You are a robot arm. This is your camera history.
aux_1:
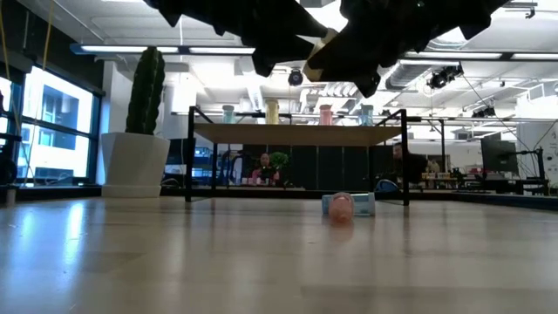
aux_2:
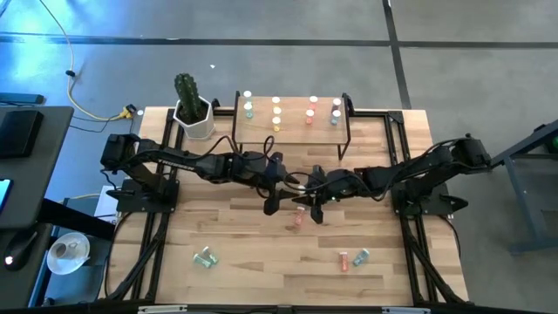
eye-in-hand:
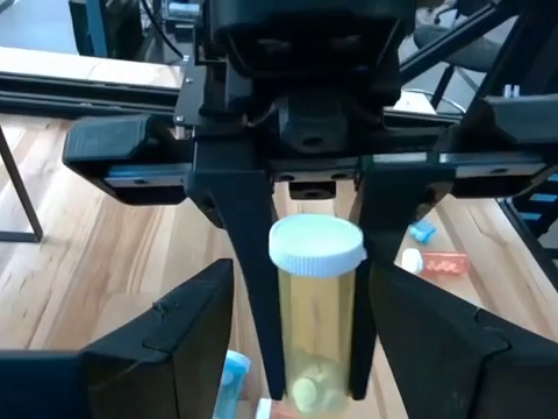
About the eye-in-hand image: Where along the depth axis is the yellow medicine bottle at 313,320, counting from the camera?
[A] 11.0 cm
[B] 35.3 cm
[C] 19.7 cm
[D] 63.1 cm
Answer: A
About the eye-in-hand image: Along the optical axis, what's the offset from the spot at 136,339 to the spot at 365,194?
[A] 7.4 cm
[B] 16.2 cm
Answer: A
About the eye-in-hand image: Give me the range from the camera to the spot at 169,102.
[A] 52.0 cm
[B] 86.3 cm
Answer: A
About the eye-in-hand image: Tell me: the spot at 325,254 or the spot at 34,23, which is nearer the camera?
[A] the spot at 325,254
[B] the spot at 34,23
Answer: A
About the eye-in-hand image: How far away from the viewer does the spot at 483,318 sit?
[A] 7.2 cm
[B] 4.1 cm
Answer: A
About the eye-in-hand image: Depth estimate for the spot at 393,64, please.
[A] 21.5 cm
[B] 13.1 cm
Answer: B
